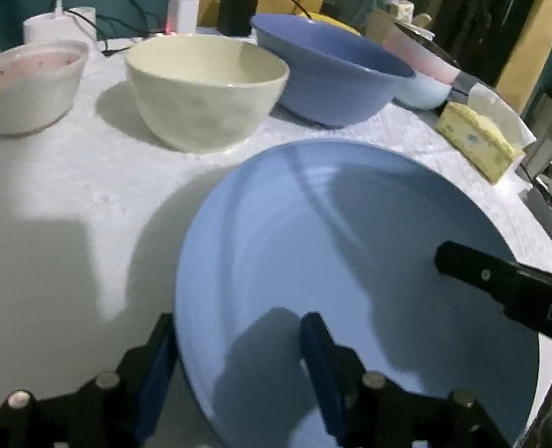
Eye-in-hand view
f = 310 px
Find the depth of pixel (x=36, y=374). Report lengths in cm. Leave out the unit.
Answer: 9.5
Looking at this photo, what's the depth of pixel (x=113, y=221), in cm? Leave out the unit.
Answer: 16.2
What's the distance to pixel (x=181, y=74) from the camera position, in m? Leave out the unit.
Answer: 0.240
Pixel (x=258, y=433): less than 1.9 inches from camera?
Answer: no
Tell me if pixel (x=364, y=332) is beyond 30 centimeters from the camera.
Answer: no
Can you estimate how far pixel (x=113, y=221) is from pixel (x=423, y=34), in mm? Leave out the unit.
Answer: 580
